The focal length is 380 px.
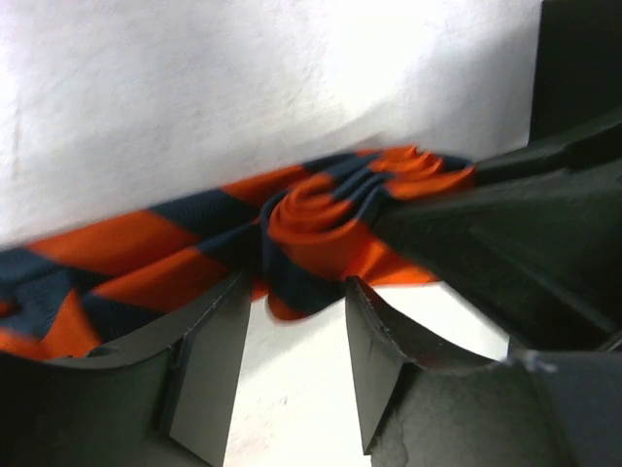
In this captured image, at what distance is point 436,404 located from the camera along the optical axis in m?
0.049

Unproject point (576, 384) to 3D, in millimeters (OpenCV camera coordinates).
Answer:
(22, 12, 31)

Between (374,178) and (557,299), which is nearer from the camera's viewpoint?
(557,299)

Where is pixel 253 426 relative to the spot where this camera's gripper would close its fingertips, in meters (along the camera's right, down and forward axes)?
(-0.023, 0.078, 0.043)

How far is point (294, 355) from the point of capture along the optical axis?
18.9cm

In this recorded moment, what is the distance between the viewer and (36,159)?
0.342 feet

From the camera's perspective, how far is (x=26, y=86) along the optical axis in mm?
98

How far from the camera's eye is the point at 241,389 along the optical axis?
179mm

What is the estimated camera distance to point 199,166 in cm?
12.9

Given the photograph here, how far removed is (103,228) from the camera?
118 millimetres

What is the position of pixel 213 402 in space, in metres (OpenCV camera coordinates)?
(-0.025, 0.043, 0.101)

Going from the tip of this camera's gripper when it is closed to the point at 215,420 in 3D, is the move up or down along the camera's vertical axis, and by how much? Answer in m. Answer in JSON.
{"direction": "down", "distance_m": 0.033}

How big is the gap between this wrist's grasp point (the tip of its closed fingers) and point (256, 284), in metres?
0.016

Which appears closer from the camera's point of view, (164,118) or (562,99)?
(164,118)

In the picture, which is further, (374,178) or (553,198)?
(374,178)

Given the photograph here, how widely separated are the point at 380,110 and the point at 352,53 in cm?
2.7

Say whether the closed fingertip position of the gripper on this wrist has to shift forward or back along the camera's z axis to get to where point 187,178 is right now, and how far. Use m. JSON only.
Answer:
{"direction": "back", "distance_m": 0.021}

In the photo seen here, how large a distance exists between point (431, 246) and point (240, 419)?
126 mm

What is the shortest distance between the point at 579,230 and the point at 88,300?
14.6 centimetres

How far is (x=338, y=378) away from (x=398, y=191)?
0.408 feet

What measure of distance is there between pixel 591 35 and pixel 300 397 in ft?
0.750

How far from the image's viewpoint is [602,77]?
182 mm

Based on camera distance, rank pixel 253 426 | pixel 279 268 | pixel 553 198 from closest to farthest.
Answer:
pixel 553 198
pixel 279 268
pixel 253 426

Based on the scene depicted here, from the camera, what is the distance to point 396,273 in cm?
14.9

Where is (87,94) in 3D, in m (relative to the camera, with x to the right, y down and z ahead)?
(-0.062, -0.040, 0.105)

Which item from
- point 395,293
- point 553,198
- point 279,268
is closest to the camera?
point 553,198
